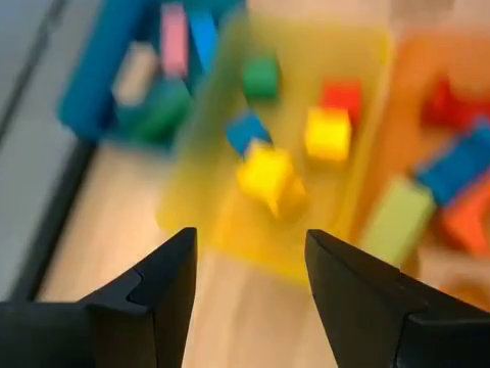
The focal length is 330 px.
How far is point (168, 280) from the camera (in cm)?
7.0
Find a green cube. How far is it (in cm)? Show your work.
Location: (261, 77)
Edges: (260, 56), (260, 98)
Apparent span = 98 - 56 = 42 px
Physical span ≈ 3.8 cm
Distance from the camera = focal length · physical span / apparent span = 330 · 3.8 / 42 = 29.9 cm
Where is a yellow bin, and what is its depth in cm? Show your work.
Location: (325, 50)
Edges: (243, 258), (315, 22)
Apparent span = √((315 - 243)² + (258 - 22)²) = 247 px
Physical span ≈ 19.3 cm
Distance from the camera = focal length · physical span / apparent span = 330 · 19.3 / 247 = 25.8 cm
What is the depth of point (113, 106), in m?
0.345
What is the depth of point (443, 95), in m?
0.246
